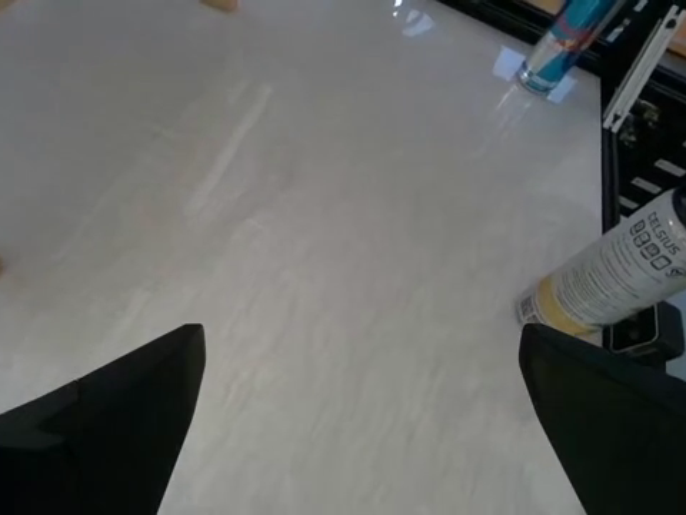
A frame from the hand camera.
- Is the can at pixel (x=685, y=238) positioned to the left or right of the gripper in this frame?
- Right
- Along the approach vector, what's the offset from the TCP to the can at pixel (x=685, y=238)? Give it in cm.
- Approx. 15.7 cm
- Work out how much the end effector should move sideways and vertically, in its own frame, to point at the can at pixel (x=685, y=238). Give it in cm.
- Right 20.3 cm / down 2.2 cm
